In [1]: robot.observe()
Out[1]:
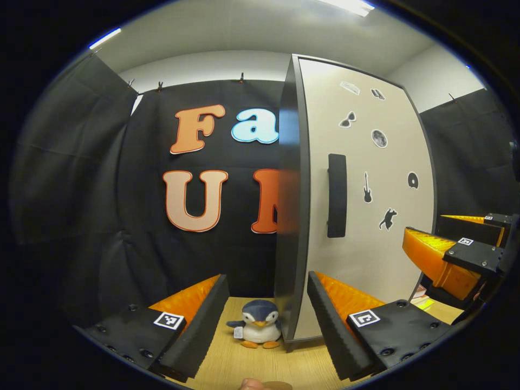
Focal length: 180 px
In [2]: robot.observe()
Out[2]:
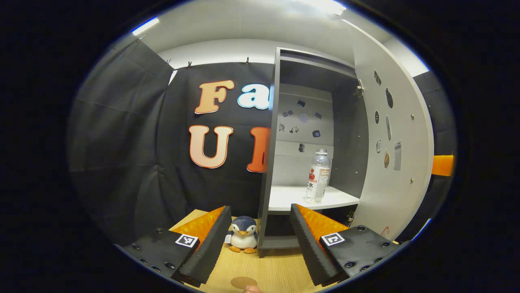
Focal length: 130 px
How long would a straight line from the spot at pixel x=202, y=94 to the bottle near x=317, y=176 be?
roughly 34.4 inches
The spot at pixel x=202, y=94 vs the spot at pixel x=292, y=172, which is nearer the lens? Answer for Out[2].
the spot at pixel x=292, y=172
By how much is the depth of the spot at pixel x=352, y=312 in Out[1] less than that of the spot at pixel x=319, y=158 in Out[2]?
12.6 inches
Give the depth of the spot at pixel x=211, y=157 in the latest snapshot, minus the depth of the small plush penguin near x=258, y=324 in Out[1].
17.1 inches
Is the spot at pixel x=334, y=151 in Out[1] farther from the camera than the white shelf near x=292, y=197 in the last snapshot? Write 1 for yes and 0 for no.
0
